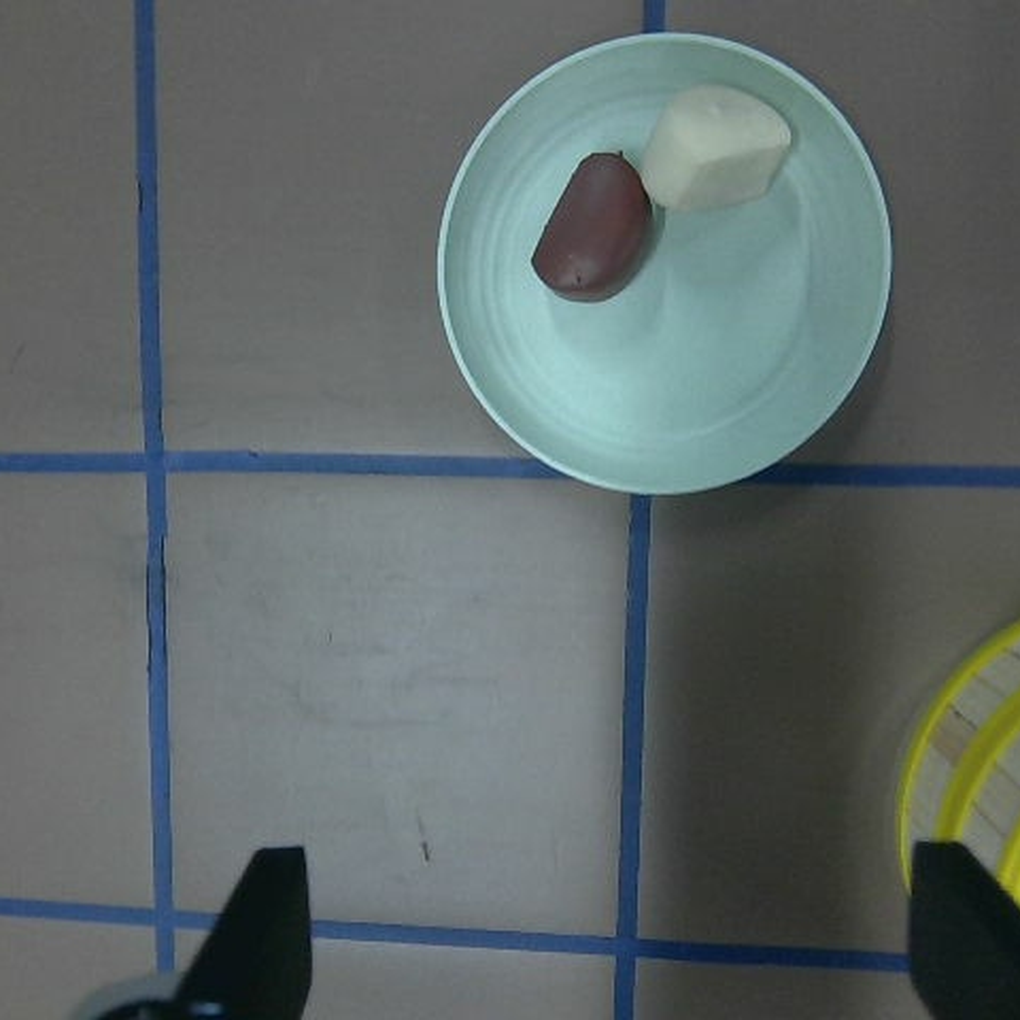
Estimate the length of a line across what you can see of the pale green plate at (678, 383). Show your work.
Real size ≈ 19.9 cm
Edge pixels: (438, 263), (889, 263)
Size in pixels = 889 − 438 = 451 px
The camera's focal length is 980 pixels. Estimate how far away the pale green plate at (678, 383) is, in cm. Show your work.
Depth = focal length × real size ÷ size in pixels = 980 × 19.9 ÷ 451 = 43.2 cm
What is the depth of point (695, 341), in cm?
45.9
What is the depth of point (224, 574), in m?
0.494
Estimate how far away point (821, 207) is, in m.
0.442
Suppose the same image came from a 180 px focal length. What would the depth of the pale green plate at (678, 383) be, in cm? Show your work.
Depth = focal length × real size ÷ size in pixels = 180 × 19.9 ÷ 451 = 7.9 cm
